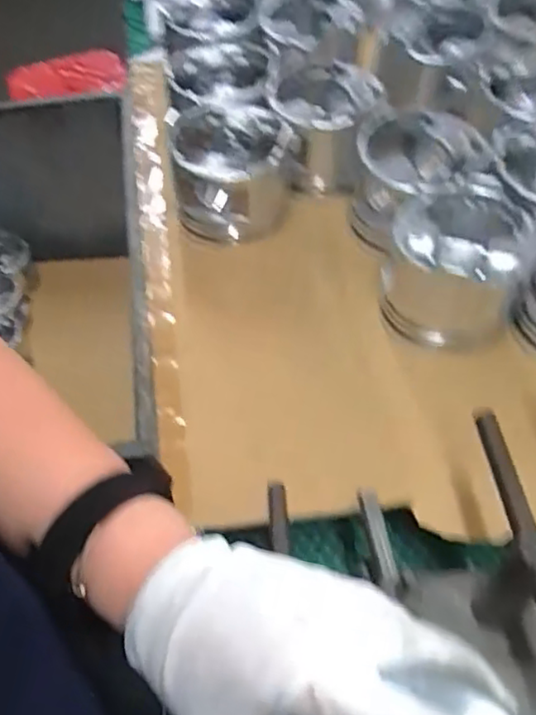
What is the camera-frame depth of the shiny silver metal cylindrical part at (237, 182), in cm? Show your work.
Opposite edges: (230, 104), (230, 244)
Actual size across the line of sight ~ 12.5 cm
Size in pixels = 244 - 104 = 140 px
Focal length ~ 650 px
Distance from the camera = focal length * actual size / size in pixels = 650 * 12.5 / 140 = 58.0 cm
